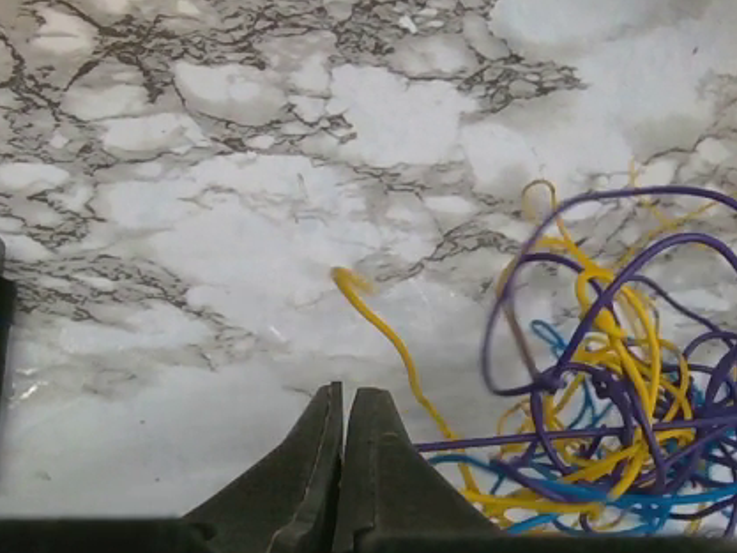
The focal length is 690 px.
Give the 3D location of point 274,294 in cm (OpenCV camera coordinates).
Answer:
(-3.3, 0.7, 24.7)

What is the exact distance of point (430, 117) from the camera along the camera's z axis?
0.941 ft

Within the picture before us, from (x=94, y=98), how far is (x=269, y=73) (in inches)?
2.47

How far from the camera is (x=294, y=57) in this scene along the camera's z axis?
0.27 meters

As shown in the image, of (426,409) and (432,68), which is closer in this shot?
(426,409)

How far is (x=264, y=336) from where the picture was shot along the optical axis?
0.24 metres

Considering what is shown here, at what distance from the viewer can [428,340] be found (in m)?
0.27

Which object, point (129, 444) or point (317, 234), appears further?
point (317, 234)

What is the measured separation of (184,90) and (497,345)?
153mm

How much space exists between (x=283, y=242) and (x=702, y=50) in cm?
25.3

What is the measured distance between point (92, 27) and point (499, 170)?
163 millimetres

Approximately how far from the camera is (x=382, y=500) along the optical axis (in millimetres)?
83

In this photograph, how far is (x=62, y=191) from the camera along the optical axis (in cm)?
22.6

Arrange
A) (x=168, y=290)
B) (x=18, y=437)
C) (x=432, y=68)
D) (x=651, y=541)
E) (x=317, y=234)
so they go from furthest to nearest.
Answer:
(x=432, y=68), (x=317, y=234), (x=168, y=290), (x=18, y=437), (x=651, y=541)

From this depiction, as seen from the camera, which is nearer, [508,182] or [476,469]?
[476,469]

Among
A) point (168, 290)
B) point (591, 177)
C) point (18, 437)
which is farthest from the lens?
point (591, 177)

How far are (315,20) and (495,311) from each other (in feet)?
0.44

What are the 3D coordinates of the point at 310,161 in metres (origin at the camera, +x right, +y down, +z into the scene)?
(-0.022, -0.042, 0.262)

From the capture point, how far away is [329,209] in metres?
0.26

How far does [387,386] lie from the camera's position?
257 mm

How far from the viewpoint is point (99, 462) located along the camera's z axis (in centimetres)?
21.5

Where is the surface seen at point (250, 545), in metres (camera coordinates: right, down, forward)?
(-0.012, 0.027, 0.067)

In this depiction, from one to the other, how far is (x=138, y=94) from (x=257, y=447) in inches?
5.02
